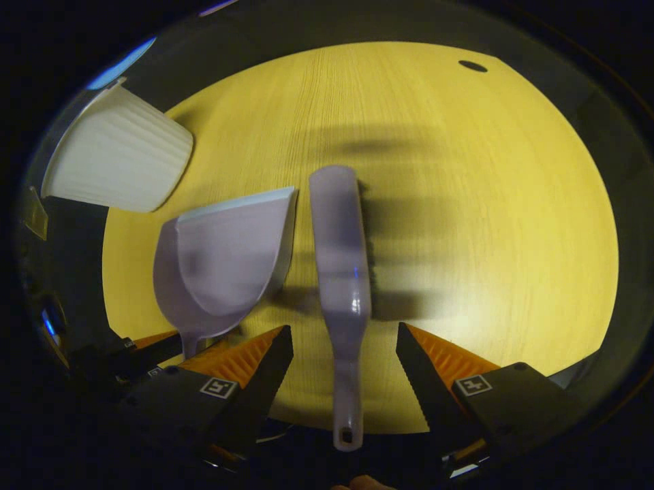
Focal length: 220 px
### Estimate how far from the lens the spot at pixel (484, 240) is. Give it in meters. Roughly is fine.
0.16 meters.

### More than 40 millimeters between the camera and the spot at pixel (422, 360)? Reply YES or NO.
YES.

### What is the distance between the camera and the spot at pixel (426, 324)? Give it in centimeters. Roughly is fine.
17 centimeters.

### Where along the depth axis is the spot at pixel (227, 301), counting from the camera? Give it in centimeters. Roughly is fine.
21 centimeters.

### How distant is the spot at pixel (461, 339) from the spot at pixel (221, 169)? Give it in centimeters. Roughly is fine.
34 centimeters.

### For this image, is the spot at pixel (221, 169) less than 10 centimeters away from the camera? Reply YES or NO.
NO.

